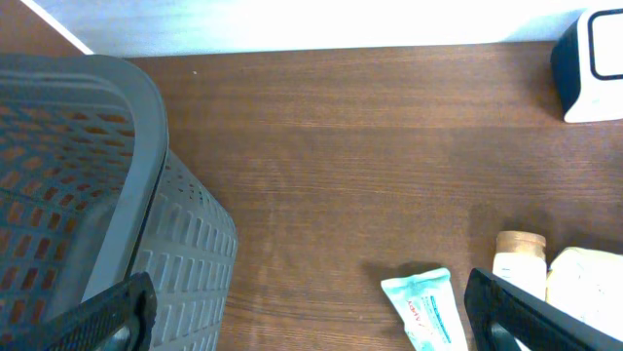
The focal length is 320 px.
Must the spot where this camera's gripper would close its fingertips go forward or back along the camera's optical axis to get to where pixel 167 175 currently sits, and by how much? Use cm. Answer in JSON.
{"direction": "forward", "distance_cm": 13.7}

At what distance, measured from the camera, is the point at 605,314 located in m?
0.320

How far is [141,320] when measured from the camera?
3.44 inches

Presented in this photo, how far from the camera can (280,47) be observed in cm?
54.6

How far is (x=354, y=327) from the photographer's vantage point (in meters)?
0.387

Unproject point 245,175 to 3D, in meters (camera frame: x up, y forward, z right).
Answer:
(0.000, 0.479, -0.101)

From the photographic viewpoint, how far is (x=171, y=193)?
0.239 m

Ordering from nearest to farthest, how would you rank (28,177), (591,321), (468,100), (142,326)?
(142,326) → (591,321) → (28,177) → (468,100)

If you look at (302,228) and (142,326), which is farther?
(302,228)

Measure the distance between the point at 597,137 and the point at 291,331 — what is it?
482 mm

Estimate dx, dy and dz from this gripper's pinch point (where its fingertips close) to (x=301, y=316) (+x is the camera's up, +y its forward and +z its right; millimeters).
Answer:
(-144, 305, -14)

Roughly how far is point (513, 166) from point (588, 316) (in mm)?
190

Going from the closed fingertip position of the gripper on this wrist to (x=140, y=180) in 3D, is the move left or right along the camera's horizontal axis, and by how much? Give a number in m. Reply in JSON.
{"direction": "left", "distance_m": 0.097}

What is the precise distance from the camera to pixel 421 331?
1.134ft

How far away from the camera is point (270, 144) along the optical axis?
0.490m

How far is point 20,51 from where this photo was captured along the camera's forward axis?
488 millimetres

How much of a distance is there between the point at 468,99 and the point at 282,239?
0.341m

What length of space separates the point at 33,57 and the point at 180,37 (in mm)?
362

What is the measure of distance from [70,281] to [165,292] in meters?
0.291

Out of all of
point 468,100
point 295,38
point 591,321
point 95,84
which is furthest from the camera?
point 295,38

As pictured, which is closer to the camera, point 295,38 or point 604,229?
point 604,229

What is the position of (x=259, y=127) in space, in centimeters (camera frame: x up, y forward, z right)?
(7.8, 50.4, -8.5)

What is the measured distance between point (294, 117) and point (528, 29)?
37.6 cm

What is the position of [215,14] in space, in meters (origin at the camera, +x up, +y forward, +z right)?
(0.252, 0.488, -0.151)

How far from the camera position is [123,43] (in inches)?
22.23

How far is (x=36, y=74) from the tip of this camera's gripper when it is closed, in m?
0.243

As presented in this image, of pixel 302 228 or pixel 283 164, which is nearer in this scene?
pixel 302 228
